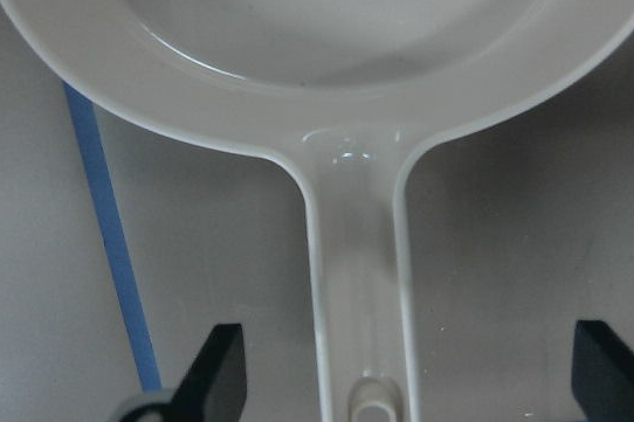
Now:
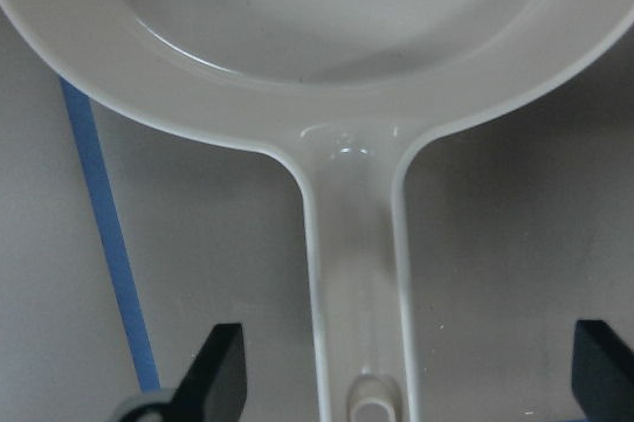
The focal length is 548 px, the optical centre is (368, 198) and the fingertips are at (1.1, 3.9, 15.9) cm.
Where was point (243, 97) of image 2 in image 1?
[246, 102]
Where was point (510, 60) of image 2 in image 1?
[513, 67]
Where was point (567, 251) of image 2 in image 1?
[567, 258]
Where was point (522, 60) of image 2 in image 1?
[525, 67]
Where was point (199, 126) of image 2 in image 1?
[201, 131]
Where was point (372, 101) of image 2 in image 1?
[375, 106]
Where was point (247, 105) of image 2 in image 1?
[251, 111]
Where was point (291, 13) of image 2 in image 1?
[294, 18]
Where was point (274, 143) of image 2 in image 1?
[276, 148]
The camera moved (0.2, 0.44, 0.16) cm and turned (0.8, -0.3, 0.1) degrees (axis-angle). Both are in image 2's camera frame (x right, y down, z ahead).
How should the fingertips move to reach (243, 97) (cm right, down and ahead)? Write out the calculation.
In image 1: (246, 102)
Lens distortion: small
With the camera's turn undone = (246, 102) rotated by (-0.8, 0.3, -0.1) degrees = (249, 110)
Disparity in y = 110 − 97 = 13 px
Pixels from centre = 110 − 198 = -88 px
Depth = (focal length × move down − pixels from centre × move ahead) / disparity = (548 × 0.44 − (-88) × 0.16) / 13 = (241.12 − (-14.08)) / 13 = 255.2 / 13 = 19.6 cm
Right of the camera = (x − centre x) × depth / focal length = (243 − 368) × 19.6 / 548 = -4.5 cm
Down from the camera = (y − centre y) × depth / focal length = (97 − 198) × 19.6 / 548 = -3.6 cm
Offset = (right, down, depth) − fingertips = (-4.5, -3.6, 19.6) − (1.1, 3.9, 15.9) = (-5.6, -7.5, 3.7) cm
Between the fingers? no
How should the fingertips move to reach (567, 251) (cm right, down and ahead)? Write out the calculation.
In image 1: (567, 258)
Lens distortion: small, but the point shifts too little to triangulate reliably
Depth by eye ≈ 24.1 cm
Right of the camera = (x − centre x) × depth / focal length = (567 − 368) × 24.1 / 548 = 8.8 cm
Down from the camera = (y − centre y) × depth / focal length = (251 − 198) × 24.1 / 548 = 2.3 cm
Offset = (right, down, depth) − fingertips = (8.8, 2.3, 24.1) − (1.1, 3.9, 15.9) = (7.7, -1.6, 8.2) cm
Between the fingers? no
